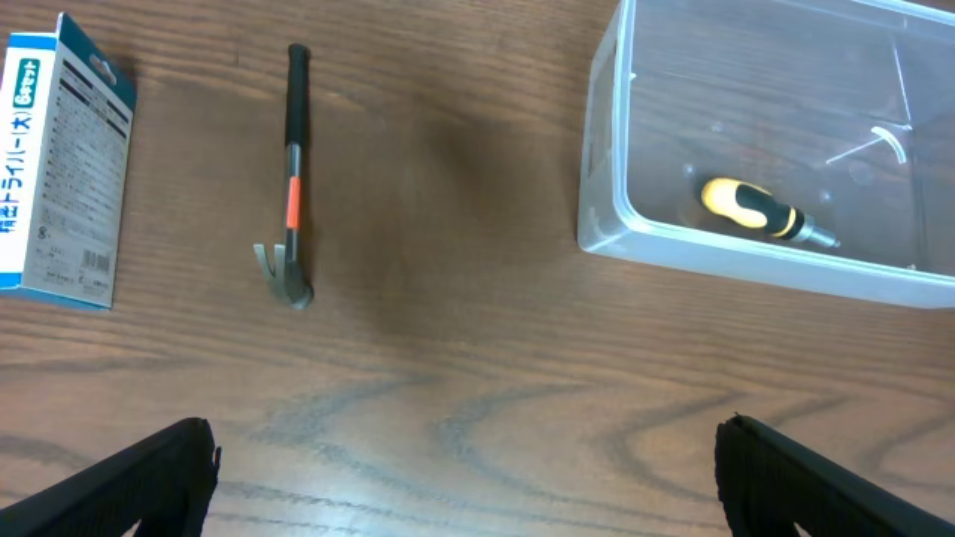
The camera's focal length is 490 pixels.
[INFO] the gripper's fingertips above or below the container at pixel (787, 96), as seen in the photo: below
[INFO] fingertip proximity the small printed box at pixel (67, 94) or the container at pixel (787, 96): small printed box
